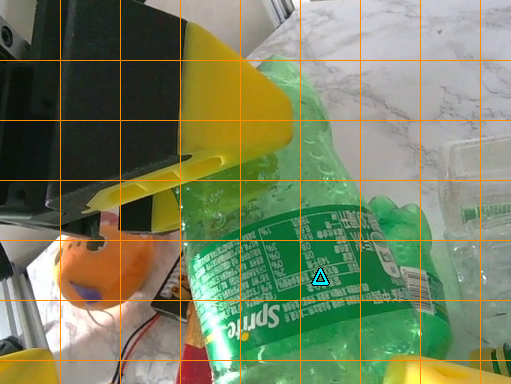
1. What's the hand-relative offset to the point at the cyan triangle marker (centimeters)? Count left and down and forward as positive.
-2.4, -1.9, 1.2
